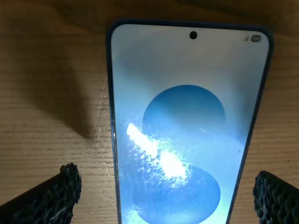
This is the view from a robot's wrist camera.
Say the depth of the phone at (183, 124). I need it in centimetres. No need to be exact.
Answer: 11
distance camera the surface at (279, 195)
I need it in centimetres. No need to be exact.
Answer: 7
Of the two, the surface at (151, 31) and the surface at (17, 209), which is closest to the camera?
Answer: surface at (17, 209)
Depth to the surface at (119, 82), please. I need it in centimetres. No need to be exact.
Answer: 10
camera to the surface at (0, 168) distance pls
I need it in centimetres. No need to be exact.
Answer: 13
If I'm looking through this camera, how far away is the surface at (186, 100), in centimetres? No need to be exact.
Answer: 10
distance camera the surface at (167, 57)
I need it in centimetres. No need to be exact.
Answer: 9
